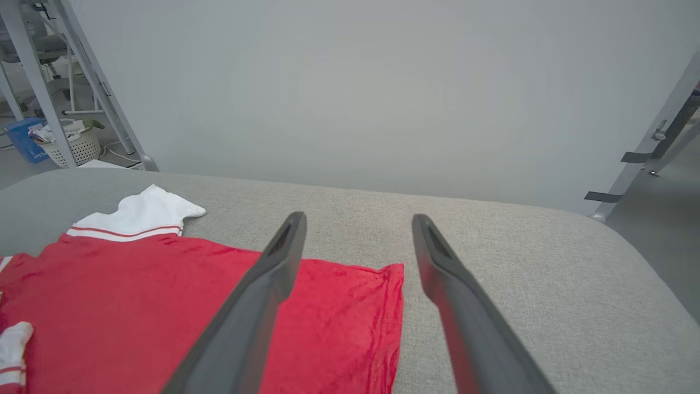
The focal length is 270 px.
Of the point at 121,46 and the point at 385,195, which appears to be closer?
the point at 385,195

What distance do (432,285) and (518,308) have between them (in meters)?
0.24

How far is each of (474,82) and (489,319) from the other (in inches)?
19.80

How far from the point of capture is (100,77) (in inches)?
26.37

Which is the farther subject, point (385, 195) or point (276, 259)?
point (385, 195)

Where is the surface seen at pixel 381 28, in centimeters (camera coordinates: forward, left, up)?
(45.5, -5.8, 28.6)

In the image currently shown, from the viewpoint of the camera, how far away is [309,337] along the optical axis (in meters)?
0.23

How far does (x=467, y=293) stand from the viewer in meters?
0.07

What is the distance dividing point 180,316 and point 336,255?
16.5cm

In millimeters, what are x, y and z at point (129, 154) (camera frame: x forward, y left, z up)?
(1398, 1157, 221)

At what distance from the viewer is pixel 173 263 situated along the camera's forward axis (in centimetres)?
30.5

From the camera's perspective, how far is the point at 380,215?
1.248ft

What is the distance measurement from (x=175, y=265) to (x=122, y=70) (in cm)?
62.8

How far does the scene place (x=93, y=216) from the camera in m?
0.37

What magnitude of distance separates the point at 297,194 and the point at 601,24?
20.81 inches

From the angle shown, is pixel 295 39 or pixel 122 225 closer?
pixel 122 225

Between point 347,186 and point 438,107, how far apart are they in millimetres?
282

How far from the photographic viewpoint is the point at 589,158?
1.626 ft

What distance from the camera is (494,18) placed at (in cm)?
41.0

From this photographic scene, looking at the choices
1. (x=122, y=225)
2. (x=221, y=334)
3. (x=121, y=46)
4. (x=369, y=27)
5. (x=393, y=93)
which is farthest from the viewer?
(x=121, y=46)

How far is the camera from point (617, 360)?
0.22 metres

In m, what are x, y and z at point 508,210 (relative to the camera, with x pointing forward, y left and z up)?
(0.400, -0.241, -0.023)

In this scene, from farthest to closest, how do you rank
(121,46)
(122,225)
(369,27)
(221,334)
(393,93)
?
1. (121,46)
2. (393,93)
3. (369,27)
4. (122,225)
5. (221,334)
